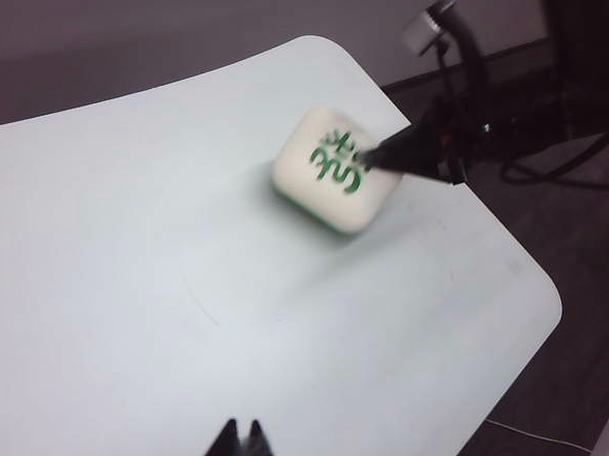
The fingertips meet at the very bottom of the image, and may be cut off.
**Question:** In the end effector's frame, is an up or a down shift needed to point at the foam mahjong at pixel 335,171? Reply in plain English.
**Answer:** Shift down.

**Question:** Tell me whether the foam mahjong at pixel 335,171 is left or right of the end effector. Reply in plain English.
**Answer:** Right.

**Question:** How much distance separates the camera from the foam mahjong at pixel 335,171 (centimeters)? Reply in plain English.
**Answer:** Close to 39.3 centimeters.

